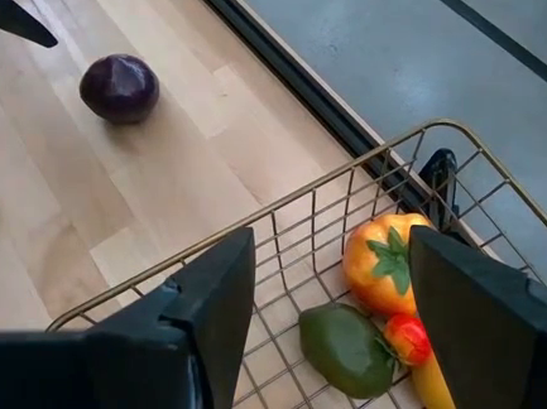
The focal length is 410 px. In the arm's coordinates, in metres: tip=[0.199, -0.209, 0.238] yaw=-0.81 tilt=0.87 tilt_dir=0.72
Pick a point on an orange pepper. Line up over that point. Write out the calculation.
Orange pepper: at (388, 264)
Where the gripper would land: (289, 360)
Error right in the image ≈ 0.068 m
Error up in the image ≈ 0.058 m
Image right, in the arm's axes = (cos(yaw), sin(yaw)) = (cos(-0.81), sin(-0.81)) = (0.689, -0.724)
Image up, in the arm's axes = (-sin(yaw), cos(yaw)) = (0.724, 0.689)
Move = error right * image right + error up * image up = 0.068 * (0.689, -0.724) + 0.058 * (0.724, 0.689) = (0.089, -0.009) m
New position = tip + move = (0.199, -0.209) + (0.089, -0.009) = (0.288, -0.218) m
Length of the move = sqrt(0.089^2 + (-0.009)^2) = 0.089 m
Lined up already (within 0.02 m)? 0.089 >= 0.02, so no
